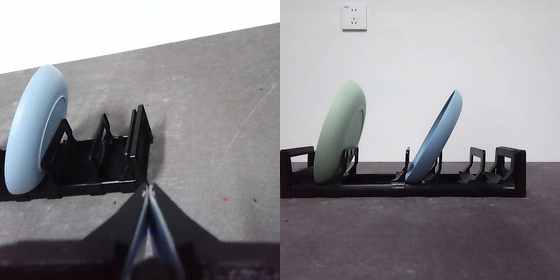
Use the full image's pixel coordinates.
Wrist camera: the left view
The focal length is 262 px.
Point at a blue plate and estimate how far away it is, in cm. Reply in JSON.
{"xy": [34, 136], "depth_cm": 32.9}
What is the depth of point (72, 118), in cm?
58.6
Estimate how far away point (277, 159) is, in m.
0.384
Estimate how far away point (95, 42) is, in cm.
78.1
